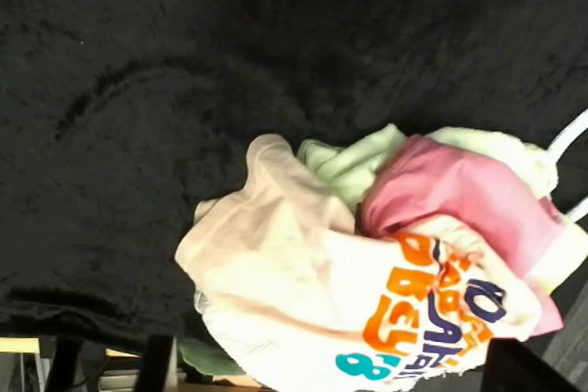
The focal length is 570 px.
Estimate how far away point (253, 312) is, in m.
0.539
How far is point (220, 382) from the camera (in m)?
1.204
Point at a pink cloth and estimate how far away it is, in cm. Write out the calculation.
Position in the image: (438, 181)
Edges: (376, 181), (562, 232)
Size in pixels = sqrt((562 - 376)^2 + (232 - 181)^2) = 193 px
Real size ≈ 16.8 cm
Depth = focal length * real size / size in pixels = 570 * 16.8 / 193 = 49.6 cm
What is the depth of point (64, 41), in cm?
47.9
